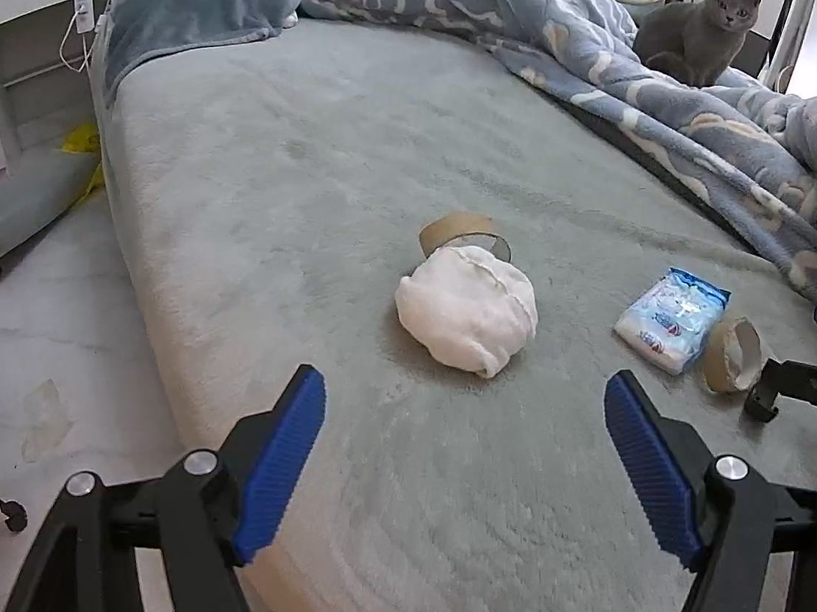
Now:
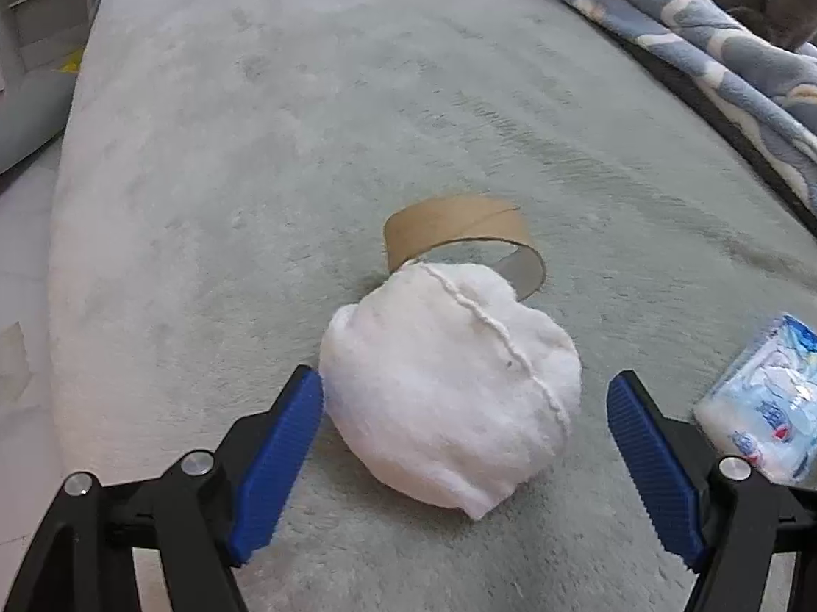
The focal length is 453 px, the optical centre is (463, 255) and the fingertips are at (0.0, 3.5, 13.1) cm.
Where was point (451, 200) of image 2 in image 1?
[453, 216]
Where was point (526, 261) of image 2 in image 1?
[499, 246]
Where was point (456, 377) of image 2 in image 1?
[471, 294]
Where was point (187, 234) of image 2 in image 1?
[290, 254]
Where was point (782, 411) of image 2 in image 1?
[671, 318]
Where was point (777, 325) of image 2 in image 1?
[666, 274]
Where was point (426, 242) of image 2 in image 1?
[444, 238]
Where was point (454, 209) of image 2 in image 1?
[456, 220]
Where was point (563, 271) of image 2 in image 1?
[523, 258]
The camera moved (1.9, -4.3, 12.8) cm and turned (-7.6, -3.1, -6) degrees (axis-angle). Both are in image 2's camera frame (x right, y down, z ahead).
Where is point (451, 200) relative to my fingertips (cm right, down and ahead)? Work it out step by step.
In image 1: (453, 216)
Lens distortion: small
Without the rotation = (453, 216) rotated by (7.6, 3.1, 6) degrees = (485, 155)
Parallax in y = 155 - 200 = -45 px
Pixels from centre = 155 - 255 = -100 px
Depth = (focal length * move down - pixels from centre * move ahead) / parallax = (453 * (-4.3) - (-100) * 12.8) / (-45) = (-1947.9 - (-1280)) / (-45) = -667.9 / (-45) = 14.8 cm
Right of the camera = (x - centre x) * depth / focal length = (451 - 463) * 14.8 / 453 = -0.4 cm
Down from the camera = (y - centre y) * depth / focal length = (200 - 255) * 14.8 / 453 = -1.8 cm
Offset = (right, down, depth) - fingertips = (-0.4, -1.8, 14.8) - (0.0, 3.5, 13.1) = (-0.4, -5.3, 1.7) cm
Between the fingers? no
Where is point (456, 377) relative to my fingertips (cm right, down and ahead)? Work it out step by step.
In image 1: (471, 294)
Lens distortion: small
Without the rotation = (471, 294) rotated by (7.6, 3.1, 6) degrees = (495, 236)
Parallax in y = 236 - 377 = -141 px
Pixels from centre = 236 - 255 = -19 px
Depth = (focal length * move down - pixels from centre * move ahead) / parallax = (453 * (-4.3) - (-19) * 12.8) / (-141) = (-1947.9 - (-243.2)) / (-141) = -1704.7 / (-141) = 12.1 cm
Right of the camera = (x - centre x) * depth / focal length = (456 - 463) * 12.1 / 453 = -0.2 cm
Down from the camera = (y - centre y) * depth / focal length = (377 - 255) * 12.1 / 453 = 3.3 cm
Offset = (right, down, depth) - fingertips = (-0.2, 3.3, 12.1) - (0.0, 3.5, 13.1) = (-0.2, -0.2, -1.0) cm
Between the fingers? yes
